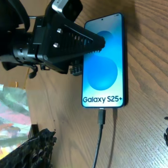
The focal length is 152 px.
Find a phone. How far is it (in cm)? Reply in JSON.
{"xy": [104, 65], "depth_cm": 25.0}
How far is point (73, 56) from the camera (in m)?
0.208
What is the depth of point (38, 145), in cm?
7.9
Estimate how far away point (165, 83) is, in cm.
17.9
